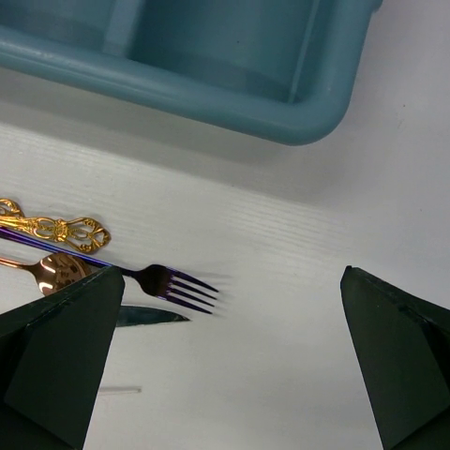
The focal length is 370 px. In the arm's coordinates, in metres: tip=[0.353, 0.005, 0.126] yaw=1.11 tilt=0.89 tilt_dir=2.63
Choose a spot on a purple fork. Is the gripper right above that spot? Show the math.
Purple fork: at (171, 285)
Where the gripper would land: (222, 257)
Error right in the image ~ -0.037 m
Error up in the image ~ -0.020 m
Image right, in the arm's axes = (cos(yaw), sin(yaw)) = (cos(1.11), sin(1.11)) = (0.445, 0.896)
Image up, in the arm's axes = (-sin(yaw), cos(yaw)) = (-0.896, 0.445)
Move = error right * image right + error up * image up = -0.037 * (0.445, 0.896) + (-0.020) * (-0.896, 0.445) = (0.001, -0.042) m
Target = tip + move = (0.353, 0.005) + (0.001, -0.042) = (0.354, -0.037) m
Distance to move = sqrt(0.001**2 + (-0.042)**2) = 0.042 m
Lined up (within 0.02 m)? 0.042 >= 0.02, so no
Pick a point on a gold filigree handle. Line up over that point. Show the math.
Gold filigree handle: at (0, 206)
Where the gripper would land: (222, 257)
Error right in the image ~ -0.160 m
Error up in the image ~ 0.038 m
Image right, in the arm's axes = (cos(yaw), sin(yaw)) = (cos(1.11), sin(1.11)) = (0.445, 0.896)
Image up, in the arm's axes = (-sin(yaw), cos(yaw)) = (-0.896, 0.445)
Move = error right * image right + error up * image up = -0.160 * (0.445, 0.896) + 0.038 * (-0.896, 0.445) = (-0.105, -0.126) m
Target = tip + move = (0.353, 0.005) + (-0.105, -0.126) = (0.248, -0.121) m
Distance to move = sqrt((-0.105)**2 + (-0.126)**2) = 0.164 m
Lined up already (within 0.02 m)? 0.164 >= 0.02, so no
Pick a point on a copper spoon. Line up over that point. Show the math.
Copper spoon: at (56, 271)
Where the gripper would land: (222, 257)
Error right in the image ~ -0.116 m
Error up in the image ~ -0.009 m
Image right, in the arm's axes = (cos(yaw), sin(yaw)) = (cos(1.11), sin(1.11)) = (0.445, 0.896)
Image up, in the arm's axes = (-sin(yaw), cos(yaw)) = (-0.896, 0.445)
Move = error right * image right + error up * image up = -0.116 * (0.445, 0.896) + (-0.009) * (-0.896, 0.445) = (-0.044, -0.108) m
Target = tip + move = (0.353, 0.005) + (-0.044, -0.108) = (0.309, -0.103) m
Distance to move = sqrt((-0.044)**2 + (-0.108)**2) = 0.117 m
Lined up already (within 0.02 m)? 0.117 >= 0.02, so no
